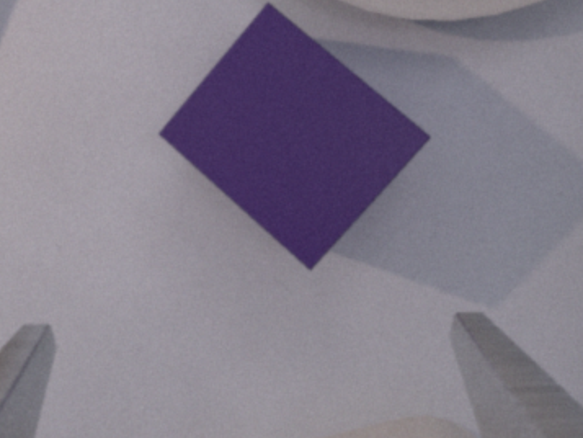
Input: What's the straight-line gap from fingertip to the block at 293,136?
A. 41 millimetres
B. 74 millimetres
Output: B. 74 millimetres
